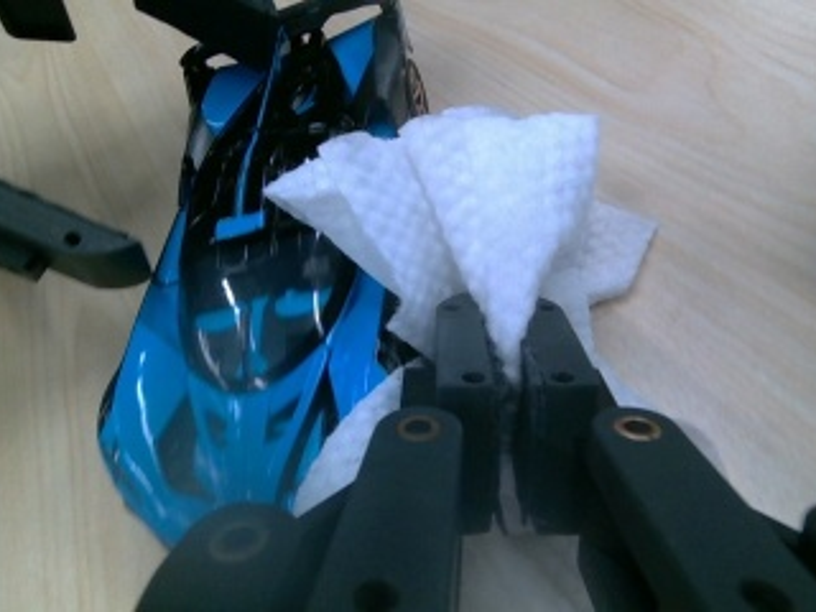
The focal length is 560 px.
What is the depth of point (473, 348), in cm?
8.0
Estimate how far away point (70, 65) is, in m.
0.264
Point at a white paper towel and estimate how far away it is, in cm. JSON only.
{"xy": [455, 207], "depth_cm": 9.4}
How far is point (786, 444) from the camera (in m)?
0.098
